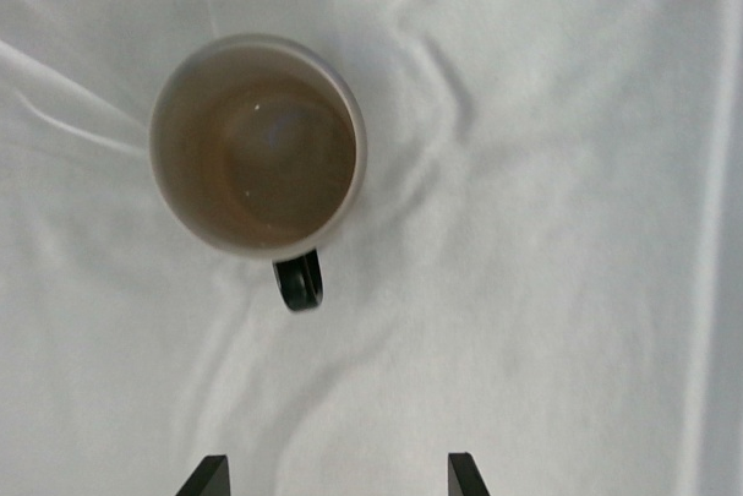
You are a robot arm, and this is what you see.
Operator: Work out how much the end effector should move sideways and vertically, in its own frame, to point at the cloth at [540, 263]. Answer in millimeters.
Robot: right by 119 mm, then up by 64 mm
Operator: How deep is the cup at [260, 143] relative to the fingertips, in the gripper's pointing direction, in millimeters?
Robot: 131 mm
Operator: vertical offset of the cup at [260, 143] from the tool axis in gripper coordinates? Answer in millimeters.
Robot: up by 135 mm
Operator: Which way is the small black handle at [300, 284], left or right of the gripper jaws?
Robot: left
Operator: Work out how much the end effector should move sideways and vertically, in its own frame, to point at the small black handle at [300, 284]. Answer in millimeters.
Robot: left by 25 mm, then up by 55 mm
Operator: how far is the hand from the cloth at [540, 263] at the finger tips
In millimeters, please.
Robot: 195 mm
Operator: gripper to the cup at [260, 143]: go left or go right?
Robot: left
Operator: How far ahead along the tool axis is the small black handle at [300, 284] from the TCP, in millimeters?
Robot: 94 mm
